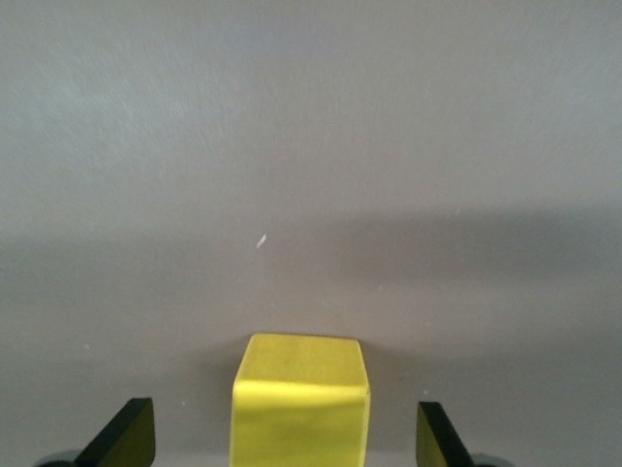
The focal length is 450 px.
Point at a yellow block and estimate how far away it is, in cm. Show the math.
Position in the image: (301, 389)
Endpoints: (231, 416), (368, 424)
Span in pixels = √((368 - 231)² + (424 - 416)²) = 137 px
True span ≈ 5.0 cm
Depth = focal length · true span / span in pixels = 450 · 5.0 / 137 = 16.4 cm
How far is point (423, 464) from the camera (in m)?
0.139
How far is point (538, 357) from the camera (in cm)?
20.9
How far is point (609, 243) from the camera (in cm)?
19.9
